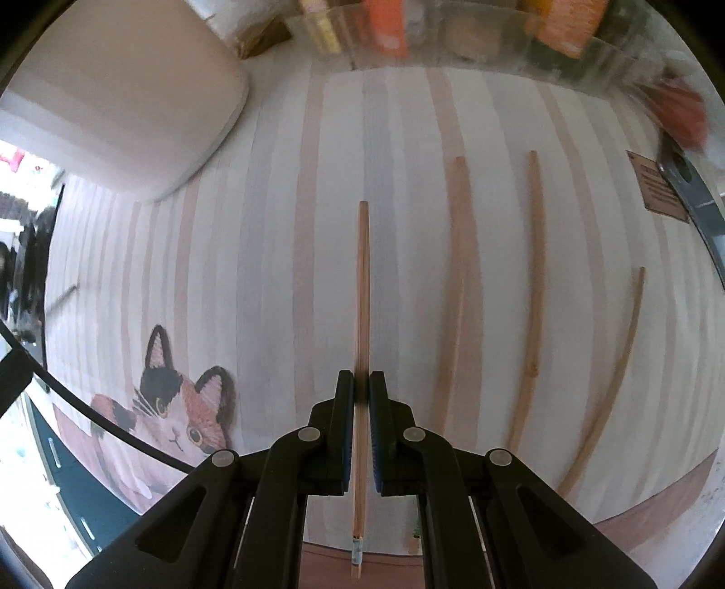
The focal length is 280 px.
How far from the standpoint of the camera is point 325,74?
154 millimetres

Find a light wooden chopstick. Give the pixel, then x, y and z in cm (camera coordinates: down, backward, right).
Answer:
[362,290], at (-0.8, -14.4, -0.7)

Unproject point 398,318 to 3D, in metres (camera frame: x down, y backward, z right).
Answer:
(0.006, -0.146, 0.012)

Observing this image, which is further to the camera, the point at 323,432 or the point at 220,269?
the point at 220,269

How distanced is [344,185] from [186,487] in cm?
15.7

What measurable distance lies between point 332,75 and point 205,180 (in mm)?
122

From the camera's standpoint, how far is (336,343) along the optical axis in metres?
0.146

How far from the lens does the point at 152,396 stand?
16.3cm

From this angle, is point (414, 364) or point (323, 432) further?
point (414, 364)

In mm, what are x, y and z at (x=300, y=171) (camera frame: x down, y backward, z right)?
(-82, -152, -45)

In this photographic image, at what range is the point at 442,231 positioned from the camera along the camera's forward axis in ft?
0.471

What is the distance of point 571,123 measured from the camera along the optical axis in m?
0.131

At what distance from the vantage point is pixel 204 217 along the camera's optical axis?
16.1cm

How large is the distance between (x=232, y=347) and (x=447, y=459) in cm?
14.0

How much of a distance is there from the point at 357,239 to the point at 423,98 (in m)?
0.108

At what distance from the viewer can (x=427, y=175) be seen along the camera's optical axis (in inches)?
5.69

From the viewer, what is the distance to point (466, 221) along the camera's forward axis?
0.466 feet
